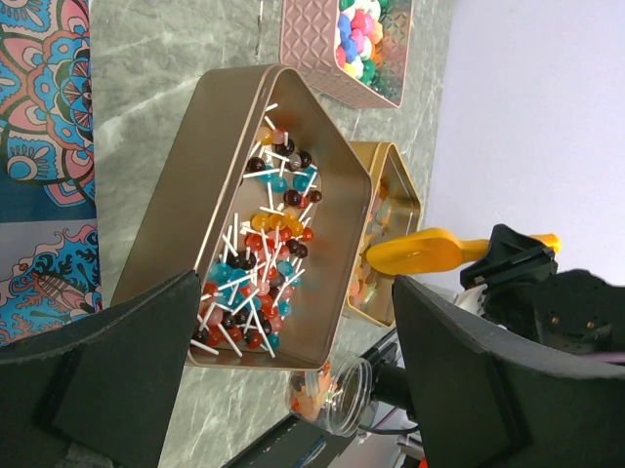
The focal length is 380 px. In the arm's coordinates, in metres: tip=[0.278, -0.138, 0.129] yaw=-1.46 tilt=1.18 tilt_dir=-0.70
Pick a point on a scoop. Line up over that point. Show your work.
Scoop: pixel (430, 252)
Going straight down, the gripper lands at: (111, 246)
Error right in the image ≈ 0.364 m
Error up in the image ≈ -0.066 m
Image right, in the arm's axes = (cos(yaw), sin(yaw)) = (cos(-1.46), sin(-1.46)) = (0.111, -0.994)
Image up, in the arm's axes = (-sin(yaw), cos(yaw)) = (0.994, 0.111)
Move = error right × image right + error up × image up = 0.364 × (0.111, -0.994) + (-0.066) × (0.994, 0.111) = (-0.025, -0.369) m
Goal = tip + move = (0.278, -0.138) + (-0.025, -0.369) = (0.253, -0.507) m
Length of the move = √((-0.025)² + (-0.369)²) = 0.370 m
Lined up already (within 0.02 m)? 0.370 ≥ 0.02, so no
